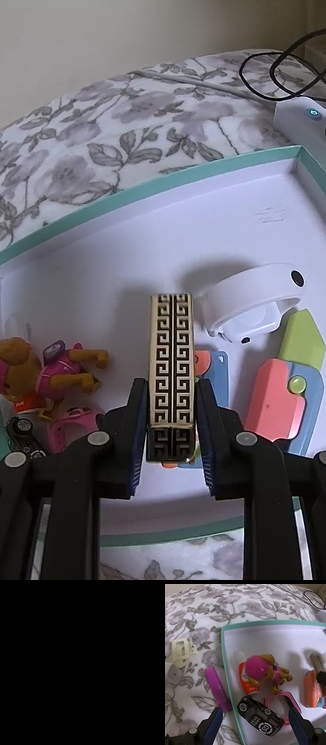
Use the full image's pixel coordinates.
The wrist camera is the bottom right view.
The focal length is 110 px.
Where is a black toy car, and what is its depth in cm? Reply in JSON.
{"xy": [260, 721], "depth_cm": 13.8}
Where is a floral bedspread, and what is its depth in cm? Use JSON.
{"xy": [165, 709], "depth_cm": 15.5}
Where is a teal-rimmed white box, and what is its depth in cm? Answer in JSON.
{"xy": [227, 672], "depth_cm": 16.1}
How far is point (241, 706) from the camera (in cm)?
15.5
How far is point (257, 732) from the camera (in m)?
0.167
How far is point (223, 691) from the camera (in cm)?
17.6
